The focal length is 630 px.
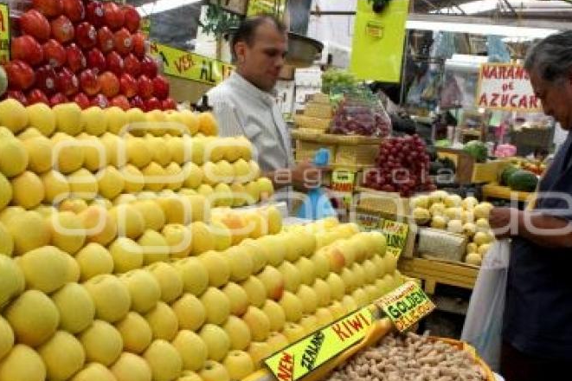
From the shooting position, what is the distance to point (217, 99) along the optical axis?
3096 mm

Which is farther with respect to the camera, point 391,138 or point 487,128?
point 487,128

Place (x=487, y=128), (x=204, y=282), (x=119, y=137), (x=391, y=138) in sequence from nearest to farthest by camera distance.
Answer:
1. (x=204, y=282)
2. (x=119, y=137)
3. (x=391, y=138)
4. (x=487, y=128)

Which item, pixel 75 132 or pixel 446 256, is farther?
pixel 446 256

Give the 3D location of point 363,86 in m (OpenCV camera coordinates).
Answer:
(0.70, -0.94, 5.68)

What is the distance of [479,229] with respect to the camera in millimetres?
3771

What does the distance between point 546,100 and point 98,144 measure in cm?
162

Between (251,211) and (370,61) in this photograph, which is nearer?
(251,211)

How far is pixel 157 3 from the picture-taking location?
739 inches

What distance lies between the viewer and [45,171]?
1580 mm

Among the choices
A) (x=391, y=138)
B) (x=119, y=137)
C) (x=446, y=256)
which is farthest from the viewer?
(x=391, y=138)

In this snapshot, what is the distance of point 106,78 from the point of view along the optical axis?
2.77 m

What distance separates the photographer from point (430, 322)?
12.4ft

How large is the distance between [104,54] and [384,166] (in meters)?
2.41

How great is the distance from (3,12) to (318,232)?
140 centimetres

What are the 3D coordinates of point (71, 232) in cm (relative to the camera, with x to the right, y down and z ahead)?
(-48, 9, 142)

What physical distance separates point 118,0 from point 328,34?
9800 millimetres

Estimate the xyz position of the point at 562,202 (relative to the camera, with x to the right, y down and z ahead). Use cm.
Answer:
(98, 4, 223)

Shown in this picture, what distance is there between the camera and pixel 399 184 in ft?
14.6

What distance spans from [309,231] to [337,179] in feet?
7.49

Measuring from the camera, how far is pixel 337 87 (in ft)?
18.0

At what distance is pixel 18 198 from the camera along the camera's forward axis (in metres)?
1.47

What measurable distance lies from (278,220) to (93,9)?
1.43 metres
